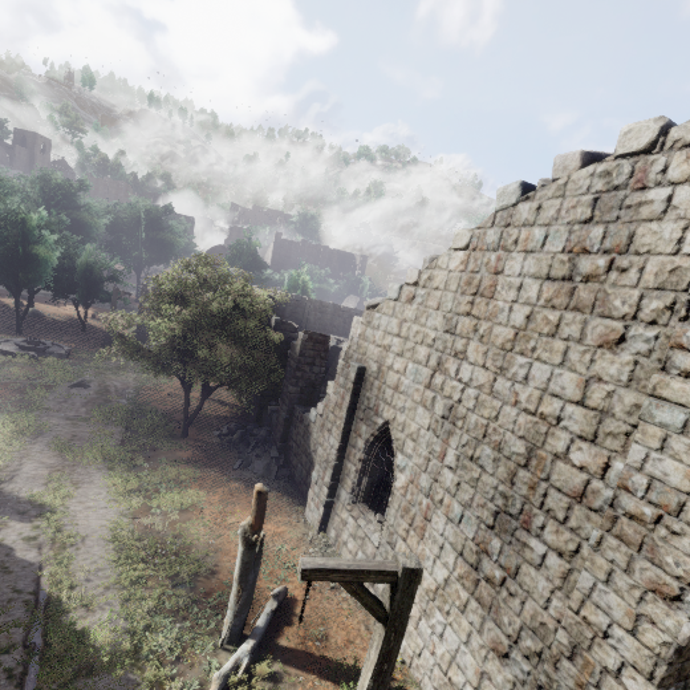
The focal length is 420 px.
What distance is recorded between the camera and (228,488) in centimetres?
1559

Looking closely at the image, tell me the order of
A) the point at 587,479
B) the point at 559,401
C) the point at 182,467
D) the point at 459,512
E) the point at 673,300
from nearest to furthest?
the point at 673,300 → the point at 587,479 → the point at 559,401 → the point at 459,512 → the point at 182,467

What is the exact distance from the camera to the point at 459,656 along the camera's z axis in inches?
316

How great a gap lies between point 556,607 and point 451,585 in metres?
2.52

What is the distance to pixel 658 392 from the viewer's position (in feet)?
18.2

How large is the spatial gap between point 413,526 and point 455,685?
10.4 ft

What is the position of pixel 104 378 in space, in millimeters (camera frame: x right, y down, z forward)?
(-14602, 2126, 25311)

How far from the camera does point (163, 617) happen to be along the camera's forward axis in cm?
910

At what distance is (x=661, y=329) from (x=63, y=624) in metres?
11.6

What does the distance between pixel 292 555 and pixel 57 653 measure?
6226 mm

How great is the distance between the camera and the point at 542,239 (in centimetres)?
804

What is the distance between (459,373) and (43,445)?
15.8 meters

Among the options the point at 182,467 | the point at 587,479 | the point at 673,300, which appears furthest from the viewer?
the point at 182,467

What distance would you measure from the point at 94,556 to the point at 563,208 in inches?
522

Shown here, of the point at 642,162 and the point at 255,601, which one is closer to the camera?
the point at 642,162

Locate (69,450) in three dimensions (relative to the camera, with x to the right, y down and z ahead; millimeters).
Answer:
(-10616, 4102, 15869)

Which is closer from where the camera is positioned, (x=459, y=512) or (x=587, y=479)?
(x=587, y=479)

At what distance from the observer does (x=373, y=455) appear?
12.8 m

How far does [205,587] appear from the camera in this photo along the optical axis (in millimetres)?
10358

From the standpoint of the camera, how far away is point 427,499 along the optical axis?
32.0ft

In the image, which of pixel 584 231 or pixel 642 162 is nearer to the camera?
pixel 642 162

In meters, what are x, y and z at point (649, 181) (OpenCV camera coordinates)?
(4.40, -2.34, 6.44)

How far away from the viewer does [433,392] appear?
1025cm
